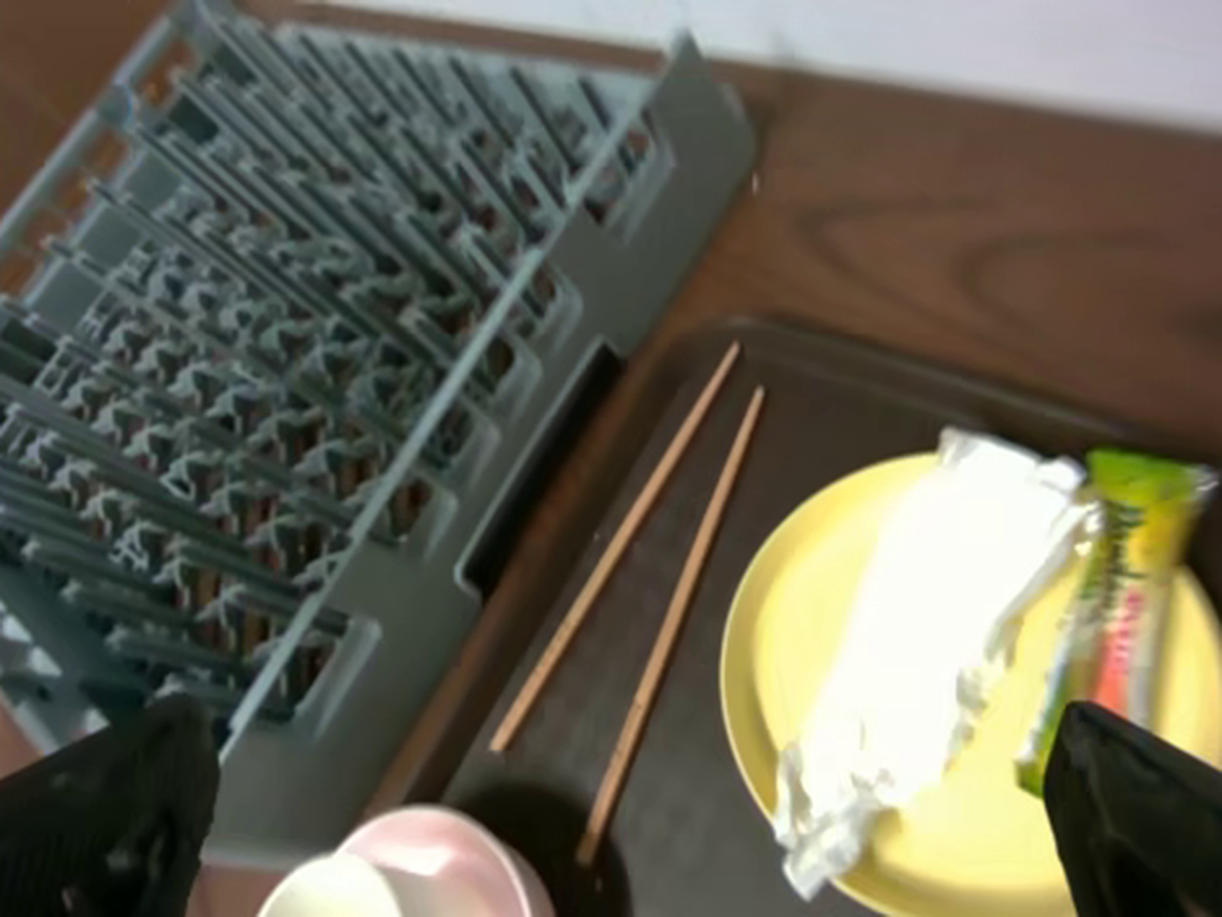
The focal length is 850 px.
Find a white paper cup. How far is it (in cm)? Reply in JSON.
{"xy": [342, 897], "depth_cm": 32.6}
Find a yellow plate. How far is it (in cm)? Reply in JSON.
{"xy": [954, 874], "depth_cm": 31.8}
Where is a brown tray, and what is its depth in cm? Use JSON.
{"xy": [863, 405], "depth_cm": 41.1}
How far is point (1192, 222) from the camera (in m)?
0.392
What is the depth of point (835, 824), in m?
0.331
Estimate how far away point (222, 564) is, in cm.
50.9
